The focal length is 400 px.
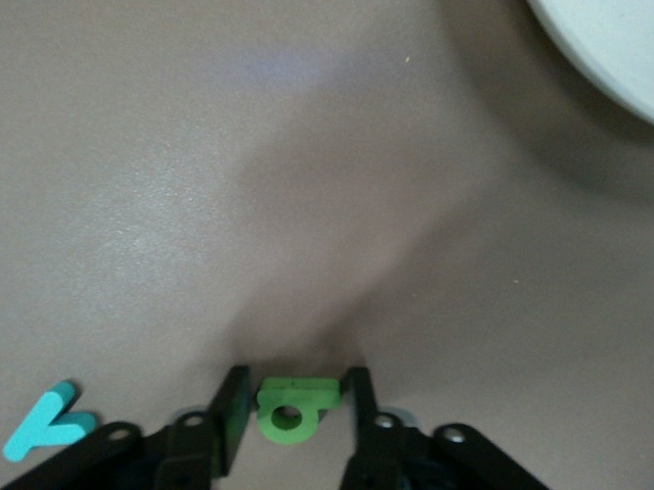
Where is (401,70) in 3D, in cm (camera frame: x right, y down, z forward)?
(2.5, -6.1, 13.7)

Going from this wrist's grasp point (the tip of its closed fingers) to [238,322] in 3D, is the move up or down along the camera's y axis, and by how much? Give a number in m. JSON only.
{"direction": "up", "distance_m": 0.030}

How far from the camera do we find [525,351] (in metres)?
0.156

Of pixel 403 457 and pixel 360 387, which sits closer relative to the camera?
pixel 403 457

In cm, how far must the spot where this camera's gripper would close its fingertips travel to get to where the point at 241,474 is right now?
4.5

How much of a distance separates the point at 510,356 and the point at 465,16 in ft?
0.417

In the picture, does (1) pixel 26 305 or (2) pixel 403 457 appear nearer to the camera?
(2) pixel 403 457

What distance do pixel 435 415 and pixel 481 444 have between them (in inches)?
2.34

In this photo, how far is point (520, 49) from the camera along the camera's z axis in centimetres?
13.5

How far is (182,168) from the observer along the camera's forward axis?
0.143 meters

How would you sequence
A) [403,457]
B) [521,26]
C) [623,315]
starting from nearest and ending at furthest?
[403,457] → [521,26] → [623,315]

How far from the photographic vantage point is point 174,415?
0.161 m

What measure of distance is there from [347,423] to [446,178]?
4.14 inches

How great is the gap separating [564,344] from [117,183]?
18.3 centimetres

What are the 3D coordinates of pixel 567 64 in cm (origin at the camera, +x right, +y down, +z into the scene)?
(8.2, -6.3, 13.6)

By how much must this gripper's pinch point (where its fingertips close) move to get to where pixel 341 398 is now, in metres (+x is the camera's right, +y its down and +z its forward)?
(0.016, 0.000, -0.008)

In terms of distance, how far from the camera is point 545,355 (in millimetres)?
157

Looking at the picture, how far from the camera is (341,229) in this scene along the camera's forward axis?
14.7 centimetres

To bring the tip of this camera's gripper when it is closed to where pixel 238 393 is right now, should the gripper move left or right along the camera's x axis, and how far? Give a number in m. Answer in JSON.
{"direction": "left", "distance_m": 0.022}

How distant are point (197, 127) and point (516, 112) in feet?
0.371

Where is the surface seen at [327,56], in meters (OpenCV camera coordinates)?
(-0.001, -0.066, 0.136)

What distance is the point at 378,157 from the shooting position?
14.3 cm

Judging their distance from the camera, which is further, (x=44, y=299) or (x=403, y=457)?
(x=44, y=299)

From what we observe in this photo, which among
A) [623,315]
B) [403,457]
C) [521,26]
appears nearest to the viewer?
[403,457]

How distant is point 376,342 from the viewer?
6.11 inches

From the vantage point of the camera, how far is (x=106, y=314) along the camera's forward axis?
0.153m

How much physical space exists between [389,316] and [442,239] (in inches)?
1.42
